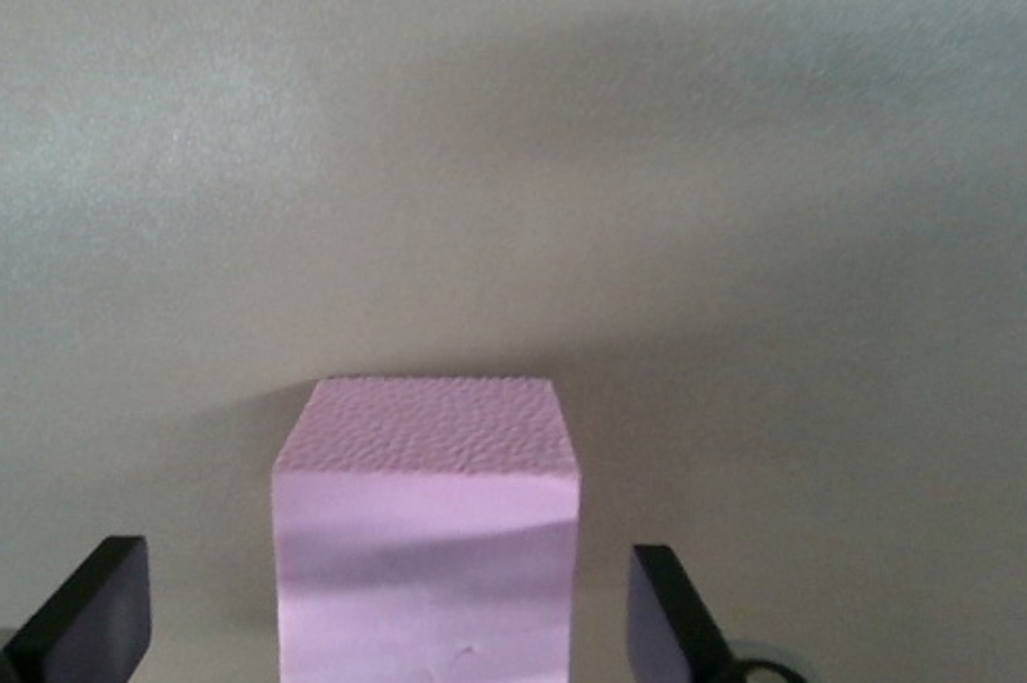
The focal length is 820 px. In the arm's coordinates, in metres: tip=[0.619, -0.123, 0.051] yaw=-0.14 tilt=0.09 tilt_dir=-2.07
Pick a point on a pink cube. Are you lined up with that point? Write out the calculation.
Pink cube: at (427, 574)
Spot straight below the gripper: (389, 587)
Offset right in the picture ≈ 0.007 m
Offset up in the picture ≈ 0.005 m
Picture right, in the arm's axes = (cos(yaw), sin(yaw)) = (cos(-0.14), sin(-0.14)) = (0.990, -0.140)
Picture up, in the arm's axes = (-sin(yaw), cos(yaw)) = (0.140, 0.990)
Move = offset right × picture right + offset up × picture up = 0.007 × (0.990, -0.140) + 0.005 × (0.140, 0.990) = (0.008, 0.004) m
Goal = tip + move = (0.619, -0.123) + (0.008, 0.004) = (0.627, -0.119) m
Length of the move = √(0.008² + 0.004²) = 0.009 m
Lined up (within 0.02 m)? 0.009 < 0.02, so yes
